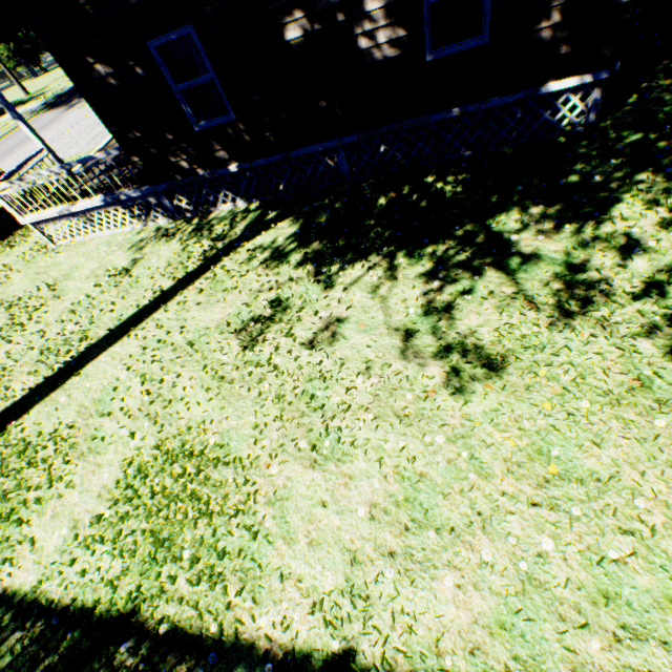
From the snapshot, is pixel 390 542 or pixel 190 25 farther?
pixel 190 25

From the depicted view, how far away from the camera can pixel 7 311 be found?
359 inches

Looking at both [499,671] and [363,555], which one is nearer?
[499,671]

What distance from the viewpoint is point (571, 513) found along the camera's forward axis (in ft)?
10.6

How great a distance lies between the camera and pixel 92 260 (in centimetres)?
961

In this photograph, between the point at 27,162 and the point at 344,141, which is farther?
the point at 27,162

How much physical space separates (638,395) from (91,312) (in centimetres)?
1004

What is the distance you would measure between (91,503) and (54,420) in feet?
7.27

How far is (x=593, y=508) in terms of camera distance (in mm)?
3221

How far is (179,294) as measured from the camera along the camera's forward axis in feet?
23.8

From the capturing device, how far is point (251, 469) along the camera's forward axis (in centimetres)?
444

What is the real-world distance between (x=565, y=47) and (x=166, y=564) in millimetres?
9854

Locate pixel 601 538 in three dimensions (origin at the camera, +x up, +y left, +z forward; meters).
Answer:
(-1.85, -2.43, 3.08)

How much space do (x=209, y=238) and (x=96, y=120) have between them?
22.4m

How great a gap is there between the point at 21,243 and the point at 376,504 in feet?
50.7

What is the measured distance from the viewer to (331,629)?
323 cm

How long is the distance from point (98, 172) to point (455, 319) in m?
12.7

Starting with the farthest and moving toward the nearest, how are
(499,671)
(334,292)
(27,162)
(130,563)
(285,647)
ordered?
(27,162) → (334,292) → (130,563) → (285,647) → (499,671)

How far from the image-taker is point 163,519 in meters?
4.33

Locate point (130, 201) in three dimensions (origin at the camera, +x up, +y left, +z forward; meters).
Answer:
(3.76, 5.72, 9.37)

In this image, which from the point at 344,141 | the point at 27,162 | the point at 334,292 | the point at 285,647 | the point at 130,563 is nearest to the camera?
the point at 285,647

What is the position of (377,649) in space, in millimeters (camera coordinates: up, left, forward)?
(-2851, -377, 3057)

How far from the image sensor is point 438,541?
11.2ft
